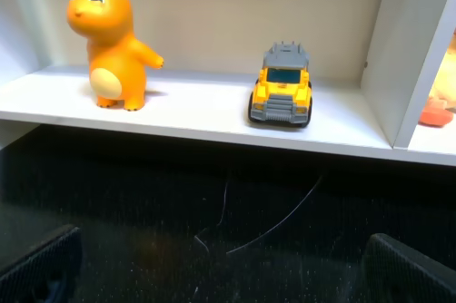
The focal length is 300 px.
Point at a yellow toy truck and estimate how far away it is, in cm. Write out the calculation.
Pixel: (282, 101)
Edge pixels: (257, 81), (310, 86)
Span in the image = √((310 - 257)² + (86 - 81)²) = 53 px
Real span ≈ 5.2 cm
Depth = focal length × real span / span in the image = 300 × 5.2 / 53 = 29.4 cm
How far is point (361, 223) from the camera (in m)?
0.31
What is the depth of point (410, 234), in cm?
30.0
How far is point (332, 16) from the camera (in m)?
0.39
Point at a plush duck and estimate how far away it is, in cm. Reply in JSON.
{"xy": [453, 90], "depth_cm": 29.9}
